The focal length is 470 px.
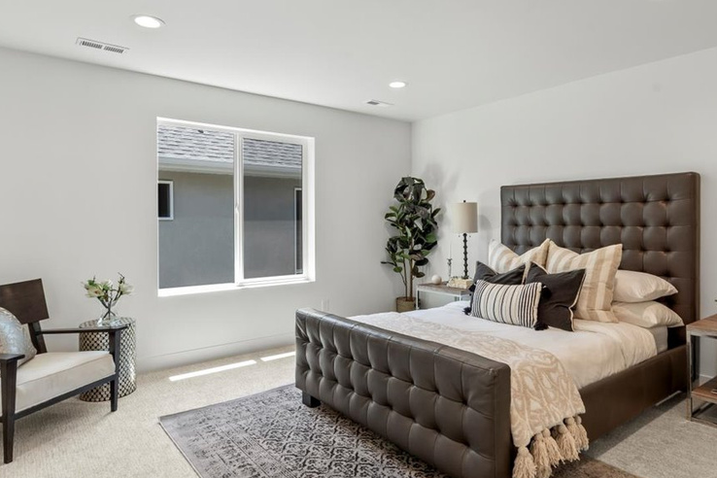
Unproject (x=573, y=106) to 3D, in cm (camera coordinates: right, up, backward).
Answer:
(193, 119, -403)

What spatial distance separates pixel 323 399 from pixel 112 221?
2.29m

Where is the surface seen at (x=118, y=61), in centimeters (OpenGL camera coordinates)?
(-187, 139, -368)

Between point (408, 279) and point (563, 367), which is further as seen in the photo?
point (408, 279)

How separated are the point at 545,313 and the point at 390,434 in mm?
1303

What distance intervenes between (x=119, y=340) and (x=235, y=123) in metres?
2.19

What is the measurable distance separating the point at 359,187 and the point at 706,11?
3.54m

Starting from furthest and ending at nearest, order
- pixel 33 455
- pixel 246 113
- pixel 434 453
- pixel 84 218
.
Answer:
pixel 246 113, pixel 84 218, pixel 33 455, pixel 434 453

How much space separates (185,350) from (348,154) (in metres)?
2.60

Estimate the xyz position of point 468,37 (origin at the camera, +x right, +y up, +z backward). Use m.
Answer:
(0.75, 1.37, -3.07)

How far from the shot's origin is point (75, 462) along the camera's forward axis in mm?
2674

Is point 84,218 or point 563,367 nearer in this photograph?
point 563,367

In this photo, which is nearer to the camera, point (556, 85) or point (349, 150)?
point (556, 85)

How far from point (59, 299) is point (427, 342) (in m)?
2.94

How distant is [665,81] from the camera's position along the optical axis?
344 cm

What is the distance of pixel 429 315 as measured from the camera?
3.53 meters

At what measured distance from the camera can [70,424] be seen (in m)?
3.18

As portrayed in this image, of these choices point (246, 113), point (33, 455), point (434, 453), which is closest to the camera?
point (434, 453)

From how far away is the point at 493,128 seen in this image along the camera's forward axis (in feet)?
15.7

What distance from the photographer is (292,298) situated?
4.96m

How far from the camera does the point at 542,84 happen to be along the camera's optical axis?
410 centimetres

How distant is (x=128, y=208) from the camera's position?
4.01m

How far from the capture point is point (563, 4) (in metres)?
2.56
